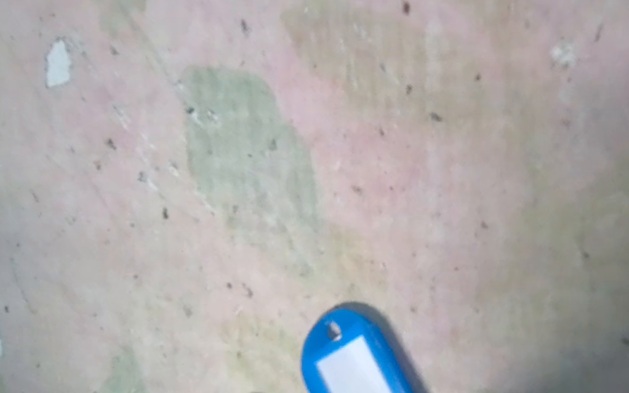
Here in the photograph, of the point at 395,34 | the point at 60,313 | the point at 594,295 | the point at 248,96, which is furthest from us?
the point at 60,313

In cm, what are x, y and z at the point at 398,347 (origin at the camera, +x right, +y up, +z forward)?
(1.7, -2.9, 9.5)

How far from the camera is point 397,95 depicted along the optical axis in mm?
92

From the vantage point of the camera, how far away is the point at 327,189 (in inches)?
4.05

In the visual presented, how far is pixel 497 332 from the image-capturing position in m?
0.082

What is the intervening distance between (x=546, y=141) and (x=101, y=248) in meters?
0.121

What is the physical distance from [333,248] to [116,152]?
0.220 ft

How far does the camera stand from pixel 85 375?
0.160m

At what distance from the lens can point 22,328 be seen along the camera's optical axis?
0.576 feet

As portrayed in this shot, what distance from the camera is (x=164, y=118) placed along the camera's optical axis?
0.129 metres

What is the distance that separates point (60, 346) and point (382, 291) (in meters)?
0.113

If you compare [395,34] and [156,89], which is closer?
[395,34]

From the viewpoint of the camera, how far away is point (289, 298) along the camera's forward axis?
111 millimetres

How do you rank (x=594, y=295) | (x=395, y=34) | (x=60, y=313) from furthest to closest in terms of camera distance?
(x=60, y=313) → (x=395, y=34) → (x=594, y=295)

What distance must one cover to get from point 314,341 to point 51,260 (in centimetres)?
9.4

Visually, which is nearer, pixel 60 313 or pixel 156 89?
pixel 156 89

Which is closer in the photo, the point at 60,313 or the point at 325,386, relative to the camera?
the point at 325,386

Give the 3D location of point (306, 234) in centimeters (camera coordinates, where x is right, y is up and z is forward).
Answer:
(-0.1, -0.8, 10.7)

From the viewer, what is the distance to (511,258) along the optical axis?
8.0 centimetres

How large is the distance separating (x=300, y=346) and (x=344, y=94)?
5.3 cm

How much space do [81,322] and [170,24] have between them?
85 millimetres

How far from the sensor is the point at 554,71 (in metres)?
0.074

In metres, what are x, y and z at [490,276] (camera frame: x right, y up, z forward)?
(0.032, -0.014, 0.082)
